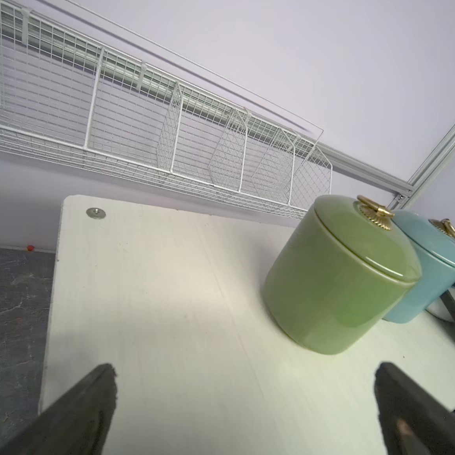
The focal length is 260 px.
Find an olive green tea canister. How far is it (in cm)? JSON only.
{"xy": [344, 270], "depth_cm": 14.9}
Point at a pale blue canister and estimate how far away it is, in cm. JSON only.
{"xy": [438, 244], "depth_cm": 21.4}
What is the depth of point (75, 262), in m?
0.15
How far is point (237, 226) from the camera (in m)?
0.26
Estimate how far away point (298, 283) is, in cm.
16.7
